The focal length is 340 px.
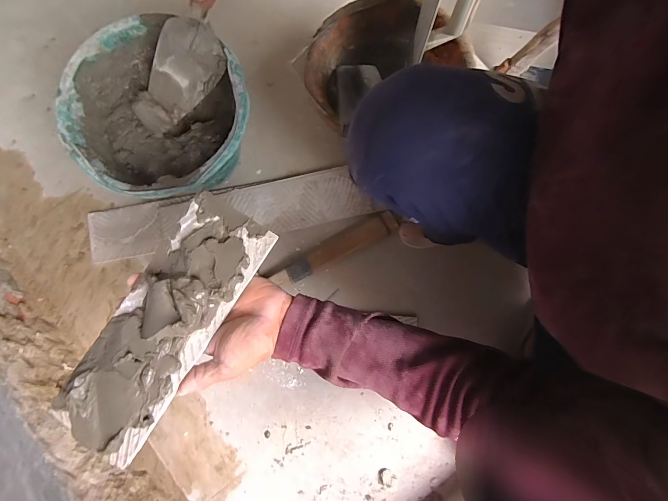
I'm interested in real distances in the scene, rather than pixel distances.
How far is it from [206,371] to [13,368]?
0.405 metres

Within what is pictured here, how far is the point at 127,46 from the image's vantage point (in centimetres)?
51.6

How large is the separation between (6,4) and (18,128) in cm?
26.1

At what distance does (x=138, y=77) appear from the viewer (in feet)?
1.816

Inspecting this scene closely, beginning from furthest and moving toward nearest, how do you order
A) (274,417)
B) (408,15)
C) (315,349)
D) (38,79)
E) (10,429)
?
(38,79) → (274,417) → (408,15) → (10,429) → (315,349)

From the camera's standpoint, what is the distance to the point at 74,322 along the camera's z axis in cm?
61.7

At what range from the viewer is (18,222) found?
635 millimetres

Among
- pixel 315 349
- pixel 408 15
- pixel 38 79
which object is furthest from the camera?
pixel 38 79

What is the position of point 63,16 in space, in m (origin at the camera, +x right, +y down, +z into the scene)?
(-0.551, -0.476, 0.684)

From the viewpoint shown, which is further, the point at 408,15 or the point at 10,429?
the point at 408,15

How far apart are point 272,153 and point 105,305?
421mm

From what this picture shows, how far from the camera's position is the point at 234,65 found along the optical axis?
487mm

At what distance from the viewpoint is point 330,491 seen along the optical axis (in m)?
0.581

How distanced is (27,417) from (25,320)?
19.2cm

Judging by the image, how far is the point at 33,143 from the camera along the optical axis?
65.0 cm

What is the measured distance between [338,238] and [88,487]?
52.7cm

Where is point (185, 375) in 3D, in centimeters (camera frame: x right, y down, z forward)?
(-14.1, 11.8, 31.7)

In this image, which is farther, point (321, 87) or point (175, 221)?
point (175, 221)

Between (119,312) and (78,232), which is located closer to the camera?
(119,312)

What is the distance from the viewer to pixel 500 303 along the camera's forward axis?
639 mm

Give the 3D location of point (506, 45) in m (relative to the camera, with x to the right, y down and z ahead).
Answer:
(0.442, -0.527, 0.861)

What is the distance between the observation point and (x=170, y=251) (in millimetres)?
334

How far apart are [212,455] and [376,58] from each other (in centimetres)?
75.7
